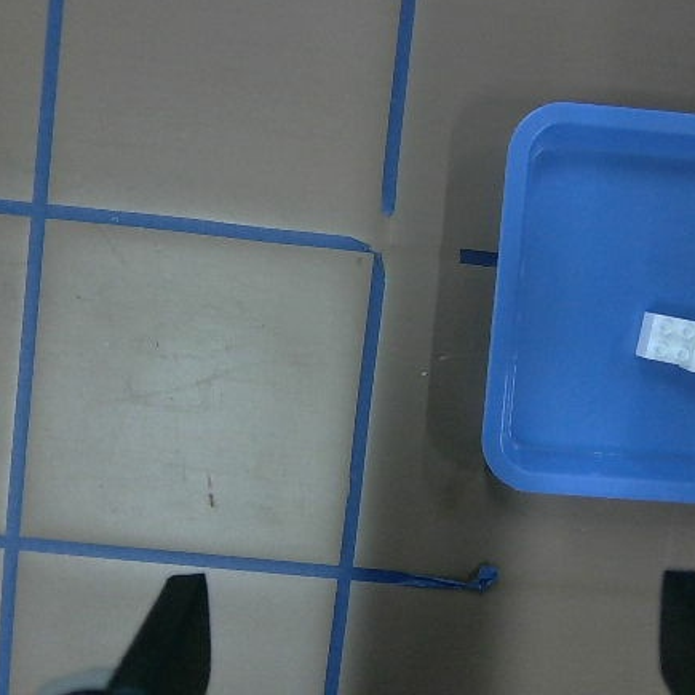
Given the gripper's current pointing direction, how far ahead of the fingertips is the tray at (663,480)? around 353 mm
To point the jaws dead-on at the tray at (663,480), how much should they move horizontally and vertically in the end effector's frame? right by 183 mm, then down by 99 mm
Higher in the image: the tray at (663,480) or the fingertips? the tray at (663,480)
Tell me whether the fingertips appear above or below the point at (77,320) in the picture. below
